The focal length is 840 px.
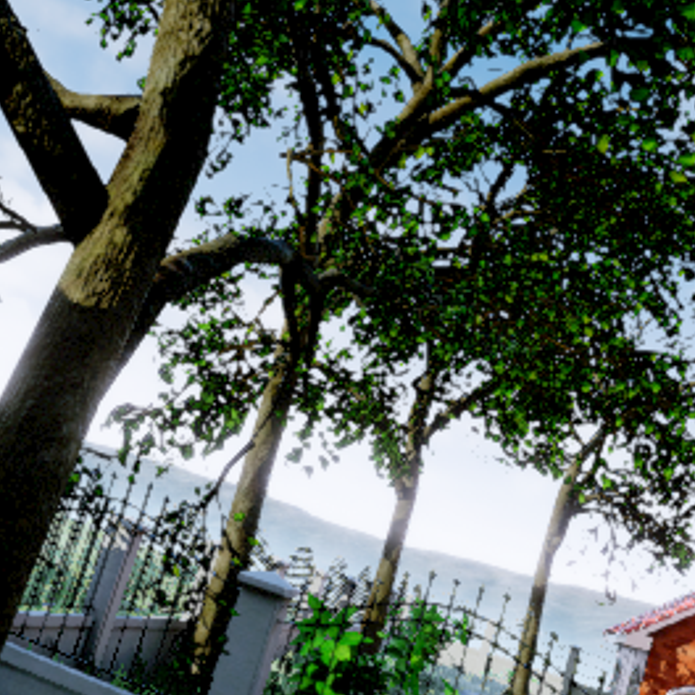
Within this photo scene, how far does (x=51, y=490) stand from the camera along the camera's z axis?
193cm

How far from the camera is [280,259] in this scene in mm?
3681

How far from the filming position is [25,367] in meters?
1.98

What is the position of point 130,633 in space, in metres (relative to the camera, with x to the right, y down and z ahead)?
(-3.19, 4.17, 11.70)

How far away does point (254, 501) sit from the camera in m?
13.2

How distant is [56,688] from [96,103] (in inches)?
249

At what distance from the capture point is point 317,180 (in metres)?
11.6

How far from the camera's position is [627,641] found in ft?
60.1

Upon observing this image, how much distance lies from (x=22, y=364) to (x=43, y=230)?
3.89 feet

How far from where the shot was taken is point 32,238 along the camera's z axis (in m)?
3.05

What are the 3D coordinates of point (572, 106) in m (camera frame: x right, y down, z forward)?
(4.28, -4.62, 17.35)

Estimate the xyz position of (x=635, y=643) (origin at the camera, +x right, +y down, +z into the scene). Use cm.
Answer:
(609, 642, 1827)

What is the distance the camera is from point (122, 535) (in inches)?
431

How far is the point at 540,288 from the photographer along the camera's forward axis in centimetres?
1064
